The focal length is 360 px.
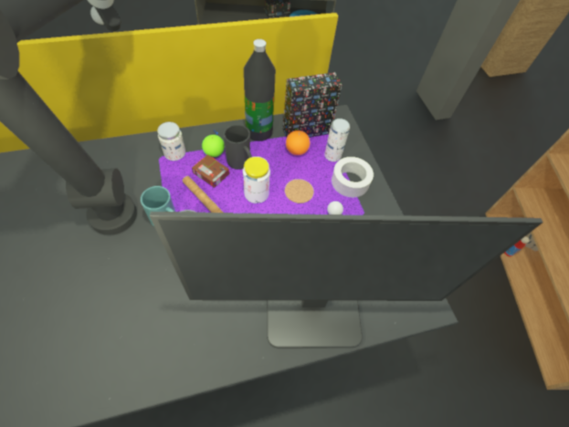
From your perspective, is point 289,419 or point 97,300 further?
point 289,419

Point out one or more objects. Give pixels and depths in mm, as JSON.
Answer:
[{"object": "box", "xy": [310, 104], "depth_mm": 1056}, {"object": "mug", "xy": [237, 149], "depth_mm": 1012}, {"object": "coaster", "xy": [299, 191], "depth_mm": 1056}, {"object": "can", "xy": [336, 140], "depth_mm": 1046}]

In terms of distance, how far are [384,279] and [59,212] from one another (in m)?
0.855

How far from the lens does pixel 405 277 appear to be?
0.693 m

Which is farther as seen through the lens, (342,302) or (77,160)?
(342,302)

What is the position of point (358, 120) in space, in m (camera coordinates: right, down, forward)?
(0.477, -0.598, 2.340)

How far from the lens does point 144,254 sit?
925 millimetres

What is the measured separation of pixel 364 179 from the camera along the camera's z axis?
40.88 inches

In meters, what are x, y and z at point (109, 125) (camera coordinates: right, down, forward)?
(-0.663, -0.333, 1.368)

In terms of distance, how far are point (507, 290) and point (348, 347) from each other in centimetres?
133.2

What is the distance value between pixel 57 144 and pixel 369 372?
1413 mm

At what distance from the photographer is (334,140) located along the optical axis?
1.052 meters

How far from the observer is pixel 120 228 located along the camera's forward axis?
0.935 metres

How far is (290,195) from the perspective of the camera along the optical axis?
3.430 ft

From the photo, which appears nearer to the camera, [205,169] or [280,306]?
[280,306]

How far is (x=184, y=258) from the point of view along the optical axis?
1.977ft

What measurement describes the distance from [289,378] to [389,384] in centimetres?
41.8

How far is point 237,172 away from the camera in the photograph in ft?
3.553
